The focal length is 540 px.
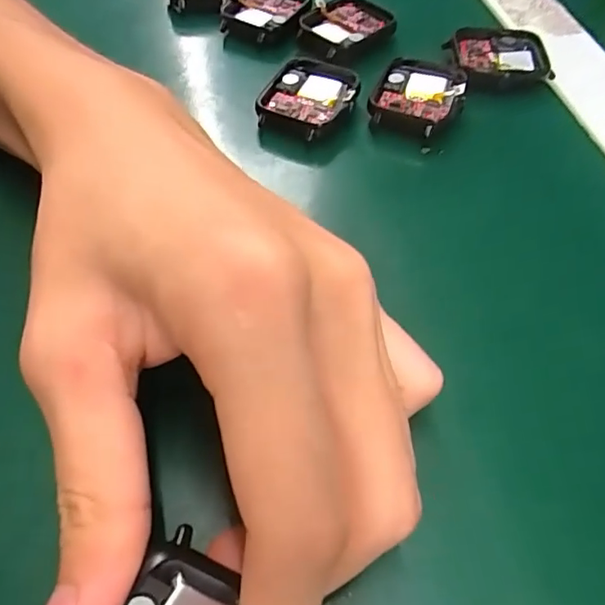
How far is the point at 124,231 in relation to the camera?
0.117m

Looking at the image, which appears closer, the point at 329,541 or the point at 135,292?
the point at 329,541

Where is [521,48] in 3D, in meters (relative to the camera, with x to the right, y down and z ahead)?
(0.104, -0.122, 0.265)

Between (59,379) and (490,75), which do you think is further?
(490,75)

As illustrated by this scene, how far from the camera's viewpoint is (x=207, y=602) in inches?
4.58

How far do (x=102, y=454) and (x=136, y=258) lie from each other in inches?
1.64

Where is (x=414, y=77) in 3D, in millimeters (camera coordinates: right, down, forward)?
(51, -102, 248)

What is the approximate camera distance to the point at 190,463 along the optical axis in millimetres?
152

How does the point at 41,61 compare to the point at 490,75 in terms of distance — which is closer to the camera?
the point at 41,61

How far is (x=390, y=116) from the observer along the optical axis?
0.758ft

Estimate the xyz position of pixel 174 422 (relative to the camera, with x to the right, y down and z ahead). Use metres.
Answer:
(-0.036, 0.034, 0.149)

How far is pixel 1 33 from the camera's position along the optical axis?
0.567 feet

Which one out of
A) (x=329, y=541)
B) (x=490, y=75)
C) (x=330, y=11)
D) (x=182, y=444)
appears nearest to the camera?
(x=329, y=541)

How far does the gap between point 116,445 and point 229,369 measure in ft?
0.111

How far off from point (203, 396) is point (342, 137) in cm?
13.8

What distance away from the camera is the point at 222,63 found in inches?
10.72

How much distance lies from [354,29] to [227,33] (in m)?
0.064

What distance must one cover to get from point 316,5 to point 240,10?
3.9 cm

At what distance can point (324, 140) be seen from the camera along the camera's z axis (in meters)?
0.233

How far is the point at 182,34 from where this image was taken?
0.289m

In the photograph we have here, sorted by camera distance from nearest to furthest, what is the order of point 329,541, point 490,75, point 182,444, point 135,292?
point 329,541
point 135,292
point 182,444
point 490,75

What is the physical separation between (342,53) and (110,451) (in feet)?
0.725

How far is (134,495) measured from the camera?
0.108 m
